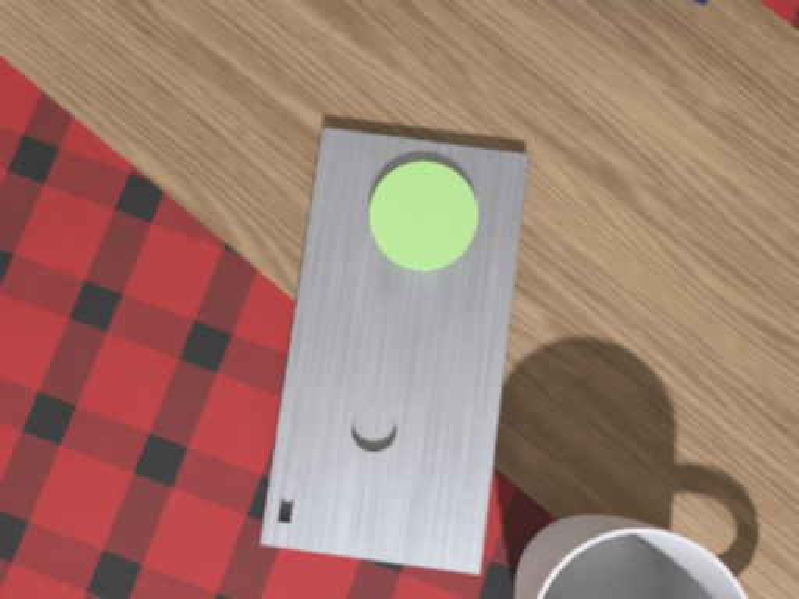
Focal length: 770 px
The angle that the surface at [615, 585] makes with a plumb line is 90 degrees.
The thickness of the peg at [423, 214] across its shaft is 4.8 cm.
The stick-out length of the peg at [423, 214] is 0.8 cm.
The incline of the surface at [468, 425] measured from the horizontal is 0 degrees.
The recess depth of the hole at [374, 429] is 0.5 cm.
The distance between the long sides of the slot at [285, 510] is 0.5 cm.
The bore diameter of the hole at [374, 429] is 2.0 cm.
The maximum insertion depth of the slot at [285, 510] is 0.9 cm.
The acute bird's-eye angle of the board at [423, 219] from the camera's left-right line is 82 degrees.
